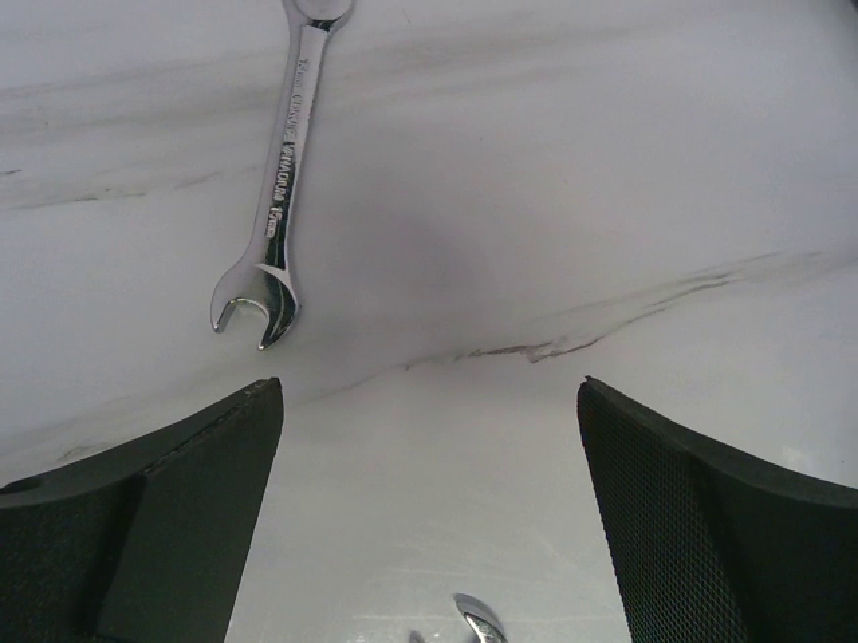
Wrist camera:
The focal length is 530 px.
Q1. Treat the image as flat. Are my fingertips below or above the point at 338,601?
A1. above

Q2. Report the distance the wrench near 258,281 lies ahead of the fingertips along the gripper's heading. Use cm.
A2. around 5.8 cm

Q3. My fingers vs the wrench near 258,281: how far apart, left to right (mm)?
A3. 59 mm to the left

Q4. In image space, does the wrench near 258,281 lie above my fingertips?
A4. yes

